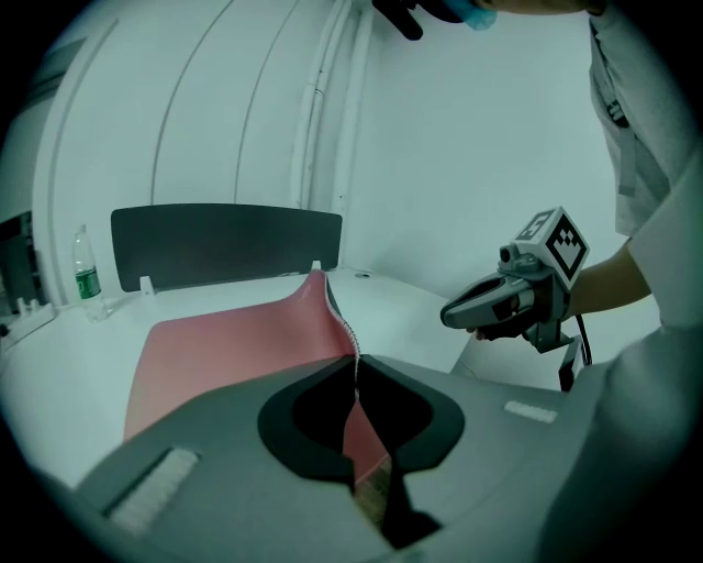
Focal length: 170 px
Q1. So how far away from us is the point at 283,144 in this picture? Reply in plain English.
A1. The point at 283,144 sits 537 millimeters from the camera.

Q2. Give the depth of the dark divider panel at 225,244 relative to the camera. Reply in plain English.
A2. The camera sees the dark divider panel at 225,244 at a depth of 436 millimeters.

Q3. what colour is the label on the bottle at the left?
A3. green

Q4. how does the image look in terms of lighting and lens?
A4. it's fairly well lit with a cool greenish tint, and the fisheye lens leaves dark corners.

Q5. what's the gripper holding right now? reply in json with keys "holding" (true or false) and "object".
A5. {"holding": true, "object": "thin flexible pinkish-red sheet"}

Q6. Let me know the depth of the point at 333,208. Reply in plain English.
A6. From the viewpoint of this photo, the point at 333,208 is 710 millimeters away.

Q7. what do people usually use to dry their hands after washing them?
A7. a towel

